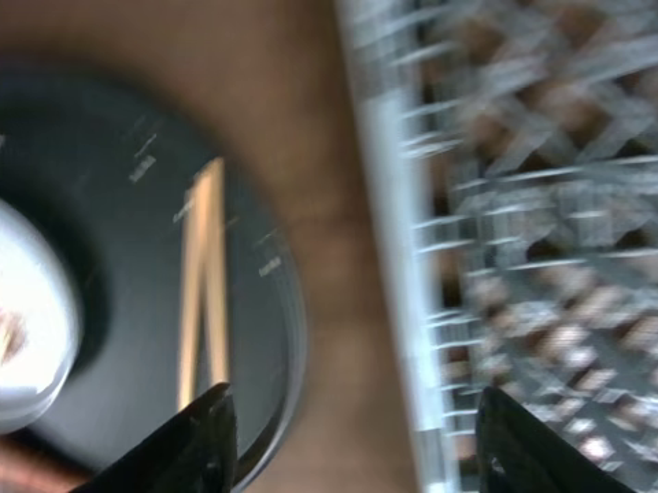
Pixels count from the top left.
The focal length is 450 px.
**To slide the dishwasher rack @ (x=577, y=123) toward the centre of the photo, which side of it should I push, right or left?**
right

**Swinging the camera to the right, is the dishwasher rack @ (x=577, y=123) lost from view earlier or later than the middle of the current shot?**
later

